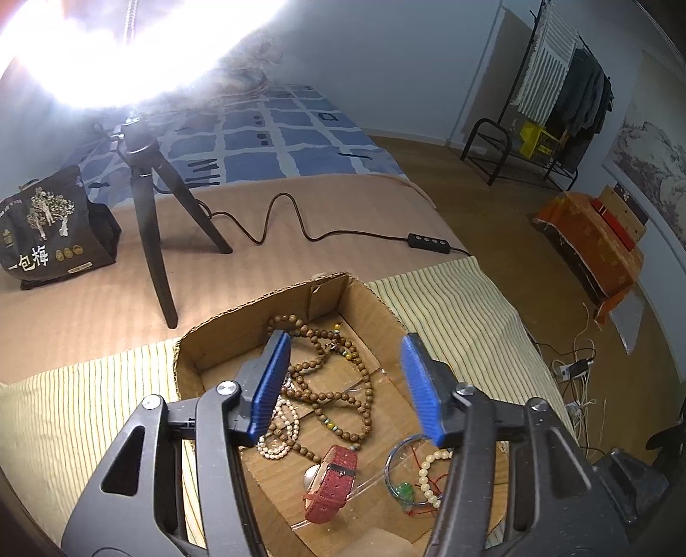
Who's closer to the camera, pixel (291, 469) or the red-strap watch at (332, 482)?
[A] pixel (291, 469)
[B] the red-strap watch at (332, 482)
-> B
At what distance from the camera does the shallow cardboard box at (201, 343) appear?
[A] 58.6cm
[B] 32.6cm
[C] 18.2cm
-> C
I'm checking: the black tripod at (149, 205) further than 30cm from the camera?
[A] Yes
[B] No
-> B
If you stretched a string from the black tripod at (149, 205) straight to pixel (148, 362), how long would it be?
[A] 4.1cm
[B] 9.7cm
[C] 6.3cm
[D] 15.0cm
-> D
